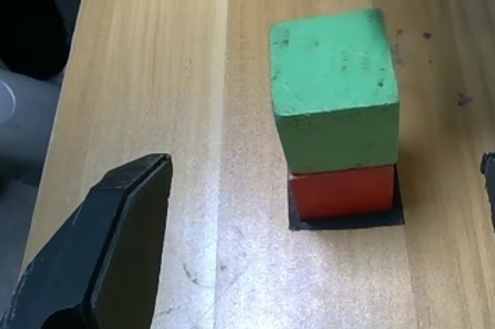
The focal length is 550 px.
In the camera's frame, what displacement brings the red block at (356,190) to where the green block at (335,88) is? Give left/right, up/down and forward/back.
12 mm left, then 35 mm up, then 36 mm back
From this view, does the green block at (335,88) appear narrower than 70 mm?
Yes
